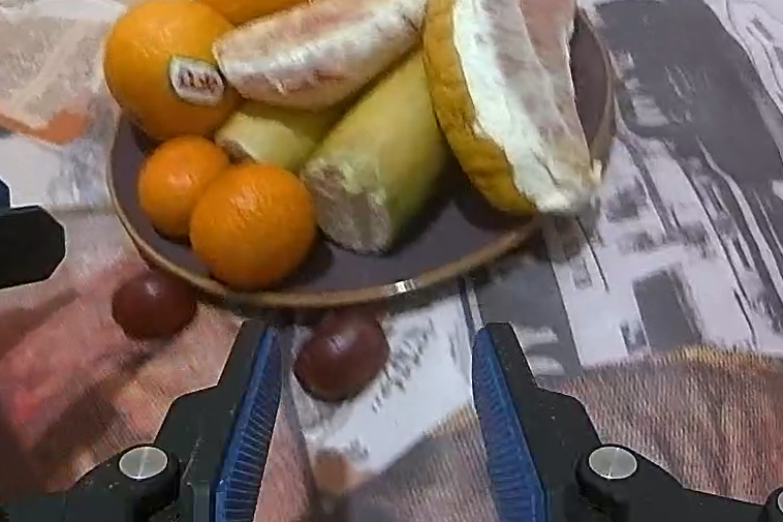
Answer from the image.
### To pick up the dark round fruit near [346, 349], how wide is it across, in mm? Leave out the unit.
27

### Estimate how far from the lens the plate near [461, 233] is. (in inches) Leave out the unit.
7.4

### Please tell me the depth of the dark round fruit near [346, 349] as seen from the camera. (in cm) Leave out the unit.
16.7

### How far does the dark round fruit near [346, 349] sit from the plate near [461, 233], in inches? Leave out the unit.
2.0

